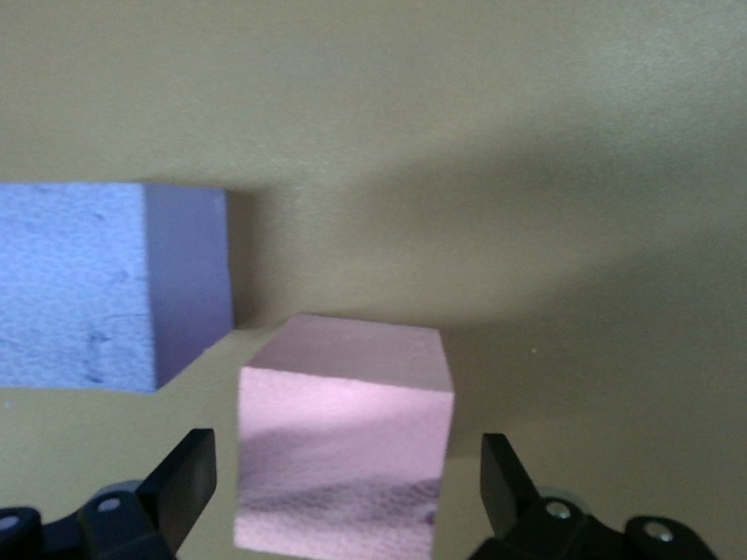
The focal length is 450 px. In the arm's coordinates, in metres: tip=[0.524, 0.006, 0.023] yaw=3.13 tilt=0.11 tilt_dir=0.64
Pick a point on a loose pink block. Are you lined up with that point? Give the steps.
Loose pink block: pixel (344, 420)
Where the gripper would land: (348, 456)
Error right in the image: about 0.006 m
Error up in the image: about 0.030 m
Image right, in the arm's axes = (cos(yaw), sin(yaw)) = (cos(3.13), sin(3.13)) = (-1.000, 0.012)
Image up, in the arm's axes = (-sin(yaw), cos(yaw)) = (-0.012, -1.000)
Move = error right * image right + error up * image up = 0.006 * (-1.000, 0.012) + 0.030 * (-0.012, -1.000) = (-0.006, -0.030) m
Goal = tip + move = (0.524, 0.006) + (-0.006, -0.030) = (0.518, -0.024) m
Distance to move = sqrt((-0.006)^2 + (-0.030)^2) = 0.031 m
Lined up (within 0.02 m)? 0.031 >= 0.02, so no
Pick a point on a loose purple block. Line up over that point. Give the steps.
Loose purple block: pixel (104, 281)
Where the gripper would land: (348, 456)
Error right in the image: about -0.062 m
Error up in the image: about 0.069 m
Image right, in the arm's axes = (cos(yaw), sin(yaw)) = (cos(3.13), sin(3.13)) = (-1.000, 0.012)
Image up, in the arm's axes = (-sin(yaw), cos(yaw)) = (-0.012, -1.000)
Move = error right * image right + error up * image up = -0.062 * (-1.000, 0.012) + 0.069 * (-0.012, -1.000) = (0.061, -0.070) m
Goal = tip + move = (0.524, 0.006) + (0.061, -0.070) = (0.585, -0.064) m
Distance to move = sqrt(0.061^2 + (-0.070)^2) = 0.093 m
Lined up before moving (within 0.02 m)? 0.093 >= 0.02, so no
